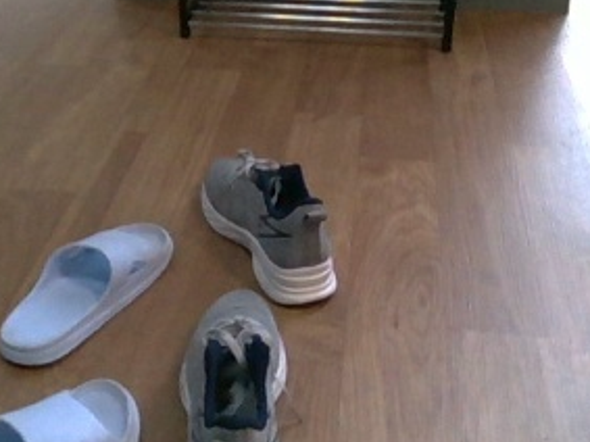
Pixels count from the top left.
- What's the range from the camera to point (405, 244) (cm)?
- about 101.8 cm
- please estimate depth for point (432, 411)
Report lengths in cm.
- about 79.0 cm
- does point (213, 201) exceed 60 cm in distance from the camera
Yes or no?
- yes
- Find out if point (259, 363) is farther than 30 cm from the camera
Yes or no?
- yes
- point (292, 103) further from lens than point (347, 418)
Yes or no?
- yes
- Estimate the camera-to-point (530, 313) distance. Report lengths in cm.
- about 92.0 cm
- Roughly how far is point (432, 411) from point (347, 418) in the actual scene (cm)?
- about 8.2 cm
